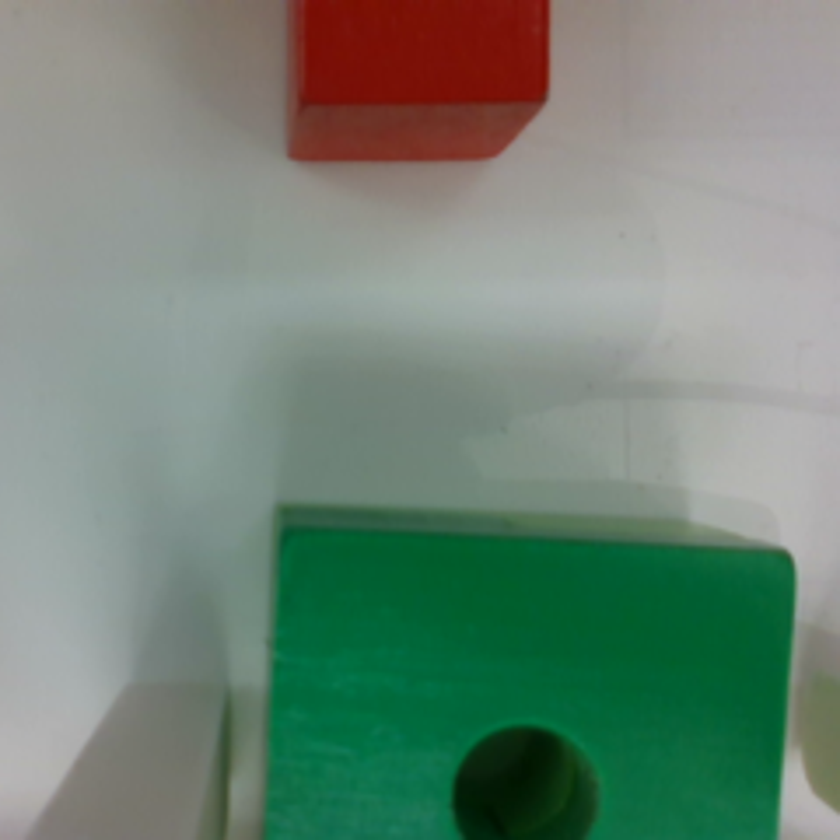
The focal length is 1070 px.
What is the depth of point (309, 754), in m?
0.118
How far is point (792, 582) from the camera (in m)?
0.118
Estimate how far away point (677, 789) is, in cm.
11.9
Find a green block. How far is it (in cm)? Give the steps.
Location: (488, 677)
Edges: (275, 674), (786, 693)
Apparent span = √((786 − 275)² + (693 − 674)²) = 511 px
Actual span ≈ 5.6 cm
Distance = focal length × actual span / apparent span = 1070 × 5.6 / 511 = 11.7 cm
